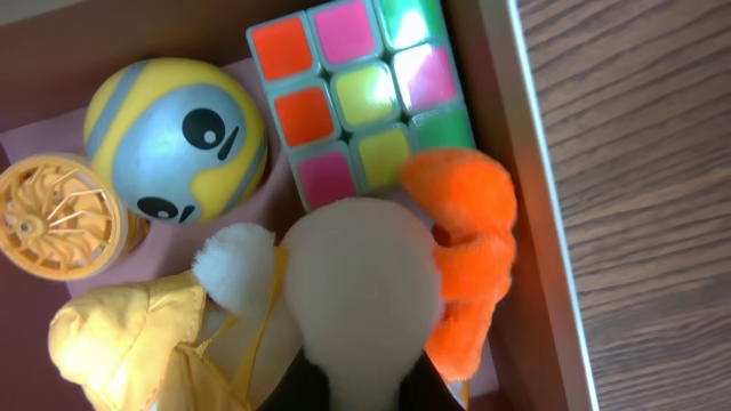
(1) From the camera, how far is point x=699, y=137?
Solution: approximately 0.170 meters
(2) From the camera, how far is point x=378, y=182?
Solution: approximately 0.121 meters
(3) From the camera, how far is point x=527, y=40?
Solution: approximately 0.161 meters
